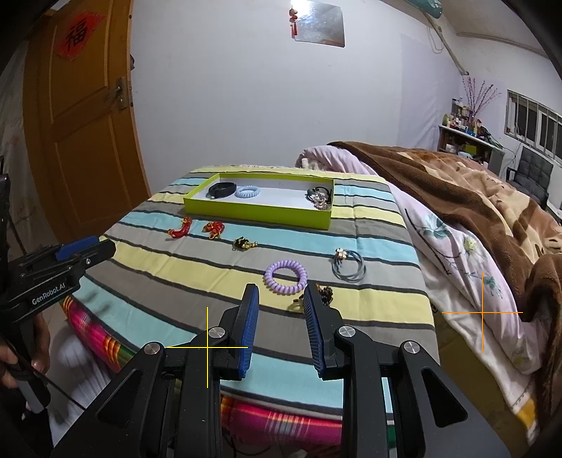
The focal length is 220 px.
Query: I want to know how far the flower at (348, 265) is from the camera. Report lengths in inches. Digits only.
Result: 10.8
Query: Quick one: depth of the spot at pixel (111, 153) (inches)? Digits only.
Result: 33.5
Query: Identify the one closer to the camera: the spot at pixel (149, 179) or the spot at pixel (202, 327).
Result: spot at pixel (202, 327)
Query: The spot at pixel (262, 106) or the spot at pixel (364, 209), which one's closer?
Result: spot at pixel (364, 209)
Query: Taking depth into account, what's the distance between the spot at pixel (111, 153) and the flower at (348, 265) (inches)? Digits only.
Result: 49.6
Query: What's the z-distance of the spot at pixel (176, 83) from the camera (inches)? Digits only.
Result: 39.3
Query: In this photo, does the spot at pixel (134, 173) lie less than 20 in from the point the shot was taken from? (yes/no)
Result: no
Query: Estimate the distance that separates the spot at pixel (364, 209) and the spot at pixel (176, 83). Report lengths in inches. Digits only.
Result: 54.1
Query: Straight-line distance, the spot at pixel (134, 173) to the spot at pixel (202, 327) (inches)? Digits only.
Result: 44.3
